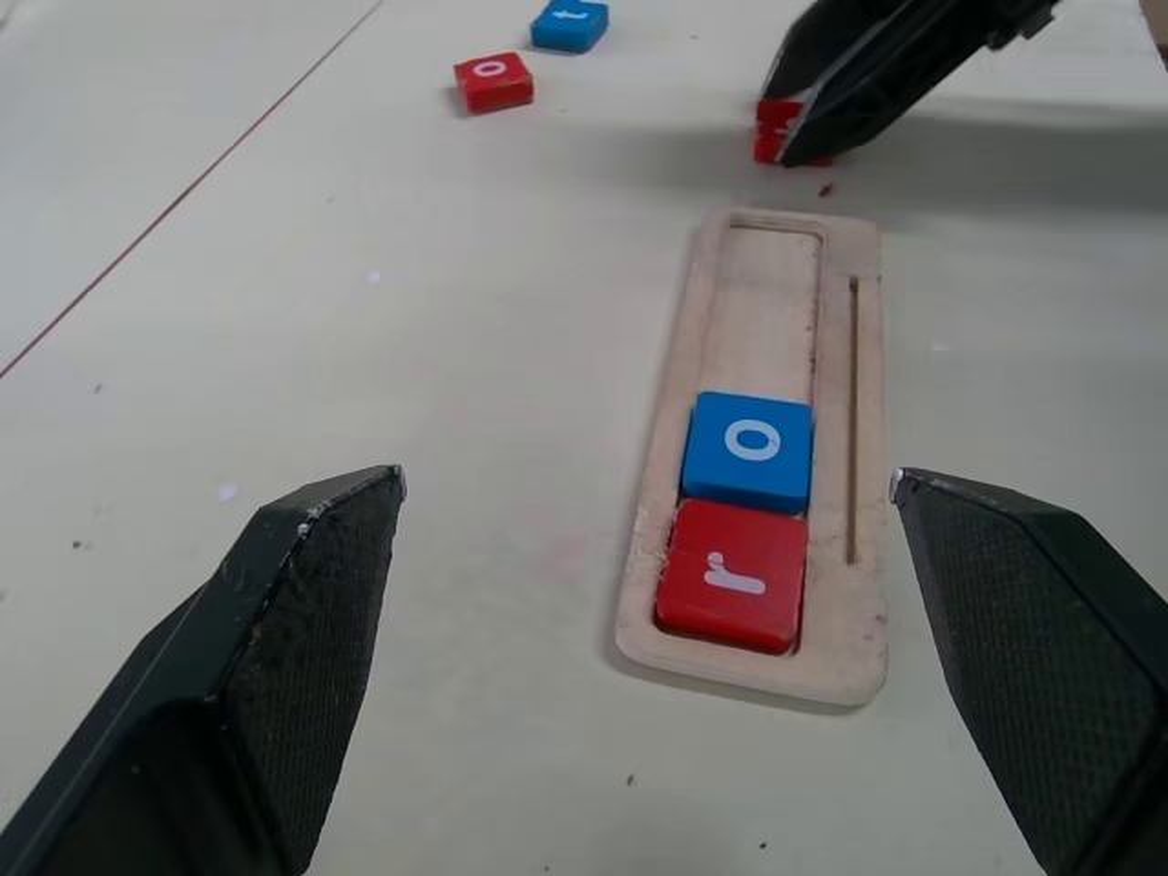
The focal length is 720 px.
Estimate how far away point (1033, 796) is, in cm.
7.0
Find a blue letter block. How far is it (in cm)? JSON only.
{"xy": [749, 451], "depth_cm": 18.5}
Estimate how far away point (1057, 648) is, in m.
0.067
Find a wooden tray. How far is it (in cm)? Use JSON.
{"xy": [780, 309], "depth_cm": 22.7}
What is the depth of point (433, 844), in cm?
13.8
